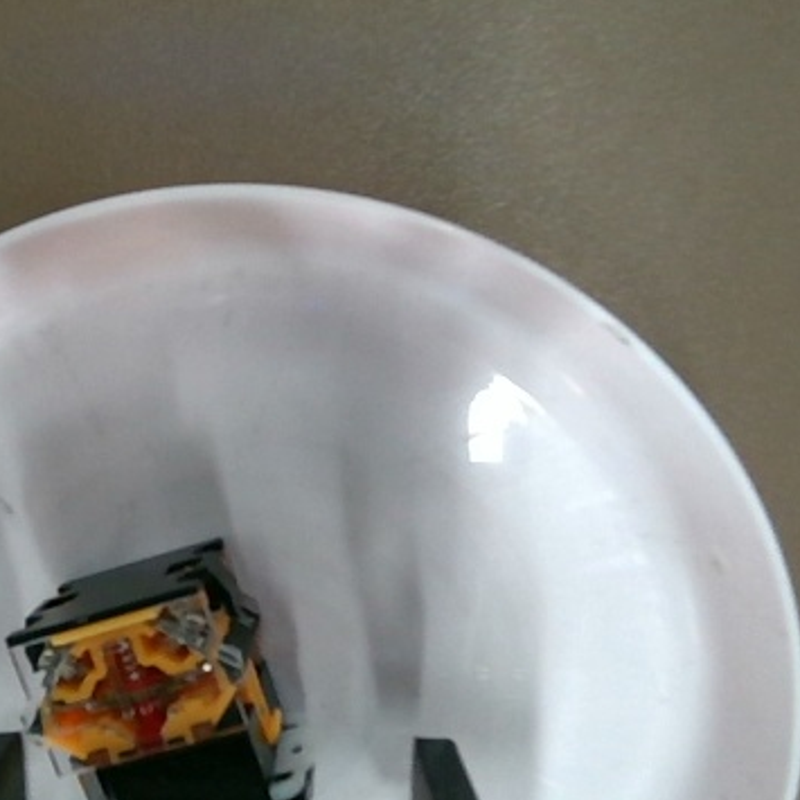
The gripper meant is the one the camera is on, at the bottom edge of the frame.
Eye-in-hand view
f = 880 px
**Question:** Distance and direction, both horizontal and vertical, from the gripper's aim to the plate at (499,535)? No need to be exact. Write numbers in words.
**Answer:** right: forty-nine millimetres / up: forty-seven millimetres

